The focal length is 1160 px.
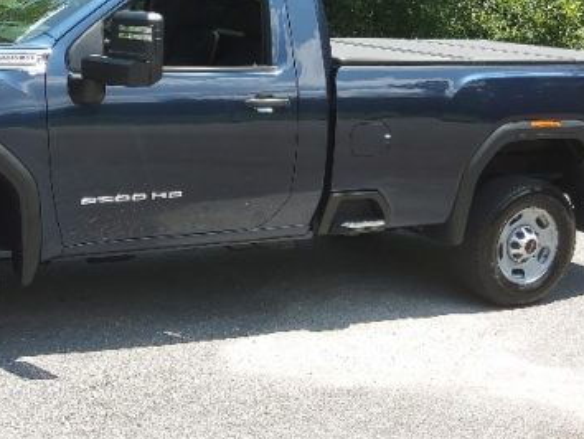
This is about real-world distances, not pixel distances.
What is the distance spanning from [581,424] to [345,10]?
632 inches

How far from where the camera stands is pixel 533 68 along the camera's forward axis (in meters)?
6.85

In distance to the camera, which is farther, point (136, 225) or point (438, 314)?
point (438, 314)

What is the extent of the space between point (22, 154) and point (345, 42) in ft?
10.4

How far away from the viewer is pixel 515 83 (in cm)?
672

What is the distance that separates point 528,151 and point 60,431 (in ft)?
12.0

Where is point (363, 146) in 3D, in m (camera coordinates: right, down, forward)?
(0.38, -0.40, 6.23)

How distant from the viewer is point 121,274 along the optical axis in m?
7.20

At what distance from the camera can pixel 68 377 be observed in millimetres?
5362

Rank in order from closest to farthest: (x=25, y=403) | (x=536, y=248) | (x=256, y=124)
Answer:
1. (x=25, y=403)
2. (x=256, y=124)
3. (x=536, y=248)

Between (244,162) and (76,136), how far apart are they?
37.0 inches

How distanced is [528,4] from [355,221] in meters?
14.4

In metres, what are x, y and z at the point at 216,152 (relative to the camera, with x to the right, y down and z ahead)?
(-0.38, -0.34, 5.81)

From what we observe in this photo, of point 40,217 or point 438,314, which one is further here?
point 438,314

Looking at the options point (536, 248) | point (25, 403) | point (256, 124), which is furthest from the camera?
point (536, 248)

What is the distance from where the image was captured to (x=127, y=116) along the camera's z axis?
18.1 feet

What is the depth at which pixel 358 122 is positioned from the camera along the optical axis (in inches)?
243

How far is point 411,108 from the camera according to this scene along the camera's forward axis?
6330 mm

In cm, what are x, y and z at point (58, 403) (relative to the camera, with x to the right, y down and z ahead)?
(-102, 80, 504)

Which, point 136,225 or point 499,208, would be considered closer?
point 136,225

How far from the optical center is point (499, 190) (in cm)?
690

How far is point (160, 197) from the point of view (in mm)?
5709

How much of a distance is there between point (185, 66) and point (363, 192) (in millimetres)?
1210
